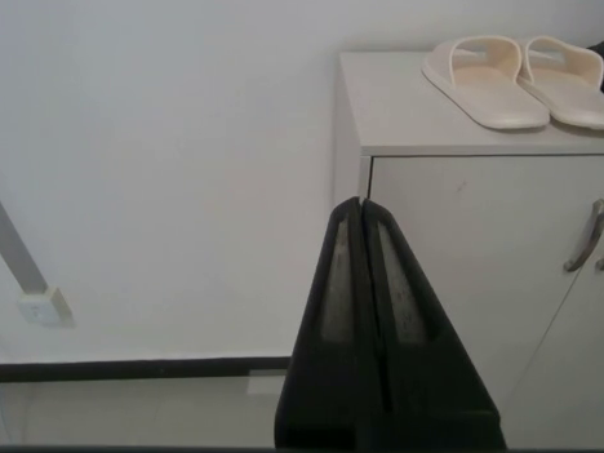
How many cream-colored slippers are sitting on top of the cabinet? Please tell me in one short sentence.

There are two cream-colored slippers on top of the cabinet.

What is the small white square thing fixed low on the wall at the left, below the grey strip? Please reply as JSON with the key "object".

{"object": "wall outlet"}

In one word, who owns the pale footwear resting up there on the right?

Unknown

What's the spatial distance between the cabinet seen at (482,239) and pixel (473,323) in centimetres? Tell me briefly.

~11.5 centimetres

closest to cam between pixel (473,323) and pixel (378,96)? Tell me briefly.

Pixel (378,96), by the look of it.

